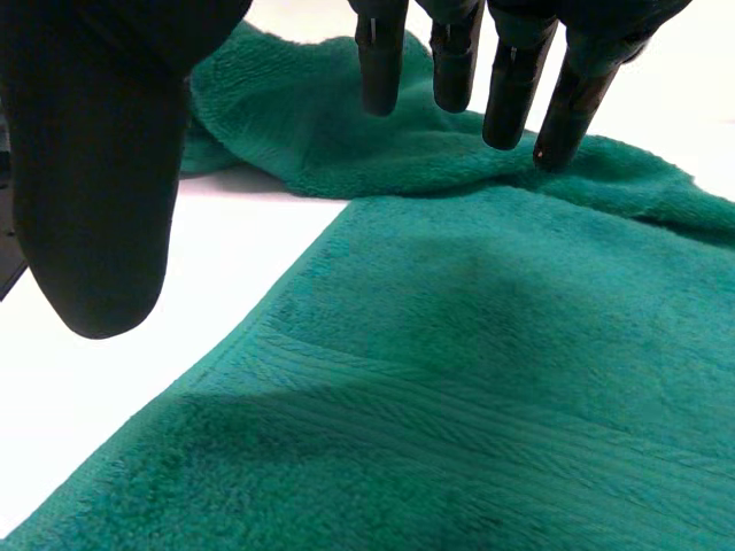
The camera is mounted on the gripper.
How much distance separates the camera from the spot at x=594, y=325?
173 millimetres from the camera.
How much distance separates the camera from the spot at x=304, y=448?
134 millimetres from the camera.
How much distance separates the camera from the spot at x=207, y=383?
152 millimetres from the camera.
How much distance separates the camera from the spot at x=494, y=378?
152 millimetres from the camera.
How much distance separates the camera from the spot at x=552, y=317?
176 millimetres from the camera.
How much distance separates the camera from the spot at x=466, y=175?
263 millimetres from the camera.
